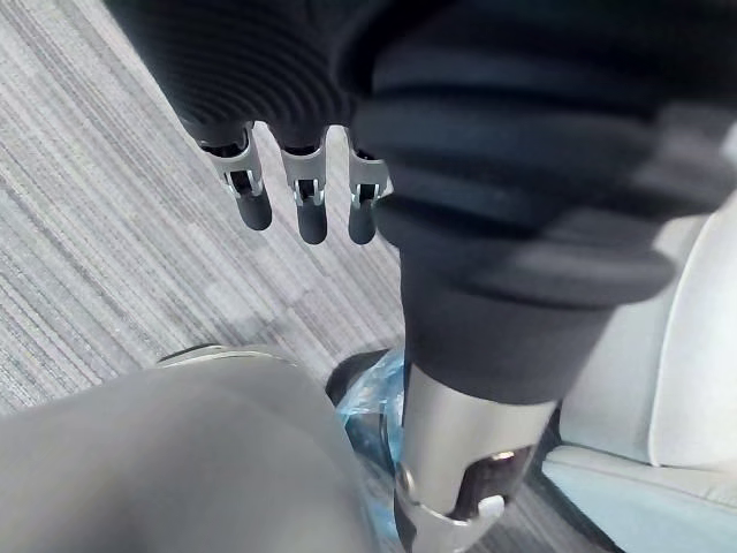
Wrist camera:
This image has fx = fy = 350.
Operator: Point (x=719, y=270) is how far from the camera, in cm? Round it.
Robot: It's roughly 56 centimetres from the lens.
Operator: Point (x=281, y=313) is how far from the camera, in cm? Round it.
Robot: It's roughly 59 centimetres from the lens.
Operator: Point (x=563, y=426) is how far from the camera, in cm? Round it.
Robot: It's roughly 62 centimetres from the lens.
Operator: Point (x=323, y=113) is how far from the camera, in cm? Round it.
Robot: It's roughly 7 centimetres from the lens.
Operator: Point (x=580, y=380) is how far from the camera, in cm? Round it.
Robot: It's roughly 61 centimetres from the lens.
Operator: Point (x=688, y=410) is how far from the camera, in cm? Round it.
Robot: It's roughly 47 centimetres from the lens.
